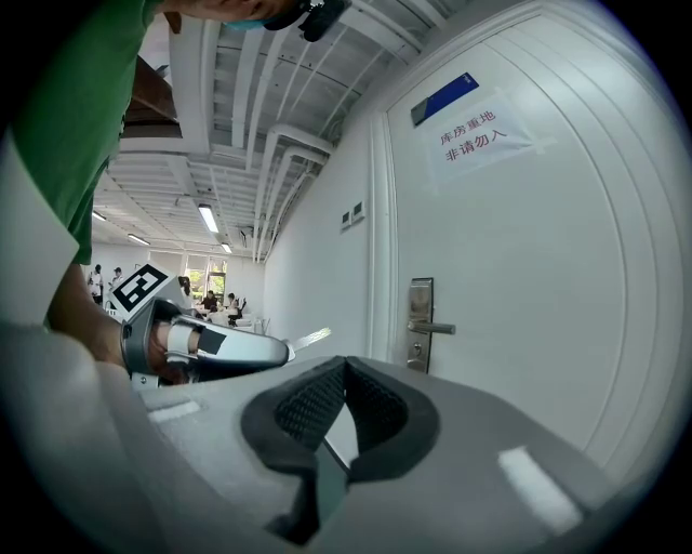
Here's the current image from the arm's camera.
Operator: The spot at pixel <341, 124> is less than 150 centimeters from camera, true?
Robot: Yep.
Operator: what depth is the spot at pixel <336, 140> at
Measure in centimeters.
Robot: 79.3 centimeters.
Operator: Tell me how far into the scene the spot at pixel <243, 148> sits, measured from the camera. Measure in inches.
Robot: 32.4 inches.
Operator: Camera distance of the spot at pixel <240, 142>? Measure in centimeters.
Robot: 73.0 centimeters.
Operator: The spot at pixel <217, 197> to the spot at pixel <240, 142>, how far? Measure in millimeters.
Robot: 992 millimeters.
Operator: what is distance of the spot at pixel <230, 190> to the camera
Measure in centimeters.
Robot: 140.3 centimeters.
